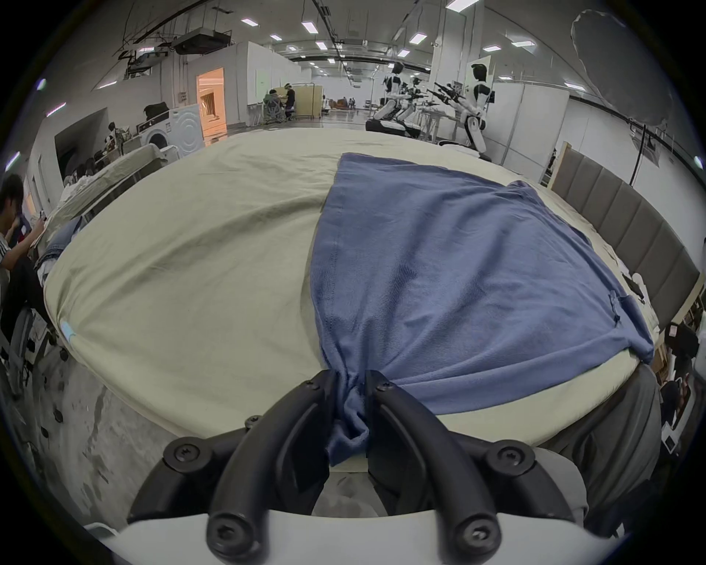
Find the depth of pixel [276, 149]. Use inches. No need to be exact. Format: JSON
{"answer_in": 18}
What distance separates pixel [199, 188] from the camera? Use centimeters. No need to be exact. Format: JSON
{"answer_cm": 27}
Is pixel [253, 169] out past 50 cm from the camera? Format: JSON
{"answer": false}
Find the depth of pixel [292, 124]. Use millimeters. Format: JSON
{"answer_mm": 4829}
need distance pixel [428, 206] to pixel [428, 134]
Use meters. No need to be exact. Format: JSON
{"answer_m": 5.01}
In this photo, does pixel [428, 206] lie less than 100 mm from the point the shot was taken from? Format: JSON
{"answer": false}
